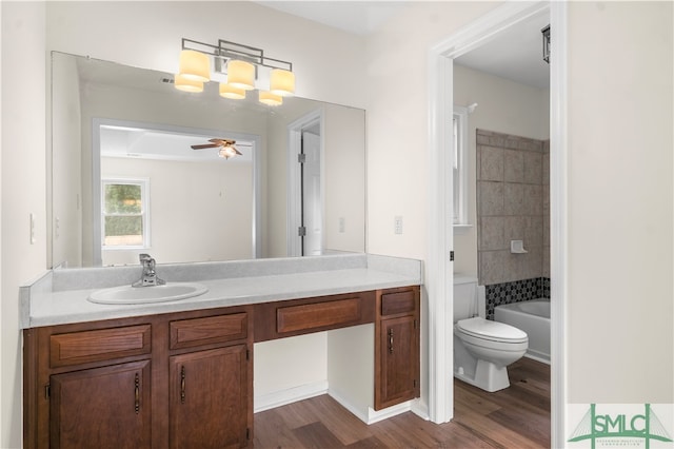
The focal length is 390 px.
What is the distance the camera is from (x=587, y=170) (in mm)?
1485

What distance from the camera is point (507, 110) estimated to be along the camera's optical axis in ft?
11.6

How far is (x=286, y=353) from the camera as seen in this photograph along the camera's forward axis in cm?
245

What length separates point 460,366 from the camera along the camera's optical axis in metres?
2.89

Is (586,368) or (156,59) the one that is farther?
(156,59)

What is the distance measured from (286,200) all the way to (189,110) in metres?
0.76

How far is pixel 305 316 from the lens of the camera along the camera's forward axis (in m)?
1.88

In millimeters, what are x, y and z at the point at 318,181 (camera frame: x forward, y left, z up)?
(2623, 123, 284)

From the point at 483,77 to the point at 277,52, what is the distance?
1.88 meters

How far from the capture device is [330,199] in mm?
2658

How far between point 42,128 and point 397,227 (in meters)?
1.87

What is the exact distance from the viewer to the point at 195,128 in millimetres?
2197

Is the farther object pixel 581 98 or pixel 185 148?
pixel 185 148

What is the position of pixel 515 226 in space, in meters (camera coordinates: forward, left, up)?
(3.59, -1.63, -0.01)

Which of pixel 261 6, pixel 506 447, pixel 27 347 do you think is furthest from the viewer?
pixel 261 6

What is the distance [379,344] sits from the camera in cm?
212

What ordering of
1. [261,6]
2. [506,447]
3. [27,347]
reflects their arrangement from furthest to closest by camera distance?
[261,6] → [506,447] → [27,347]

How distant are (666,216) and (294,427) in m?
1.95

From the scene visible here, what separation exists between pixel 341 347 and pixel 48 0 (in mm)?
2340

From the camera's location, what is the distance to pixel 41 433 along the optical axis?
4.40 feet

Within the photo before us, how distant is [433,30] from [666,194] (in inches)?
57.1

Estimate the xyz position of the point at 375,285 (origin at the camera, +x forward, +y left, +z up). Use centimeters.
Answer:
(208, -20, -32)

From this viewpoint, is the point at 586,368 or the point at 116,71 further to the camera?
the point at 116,71
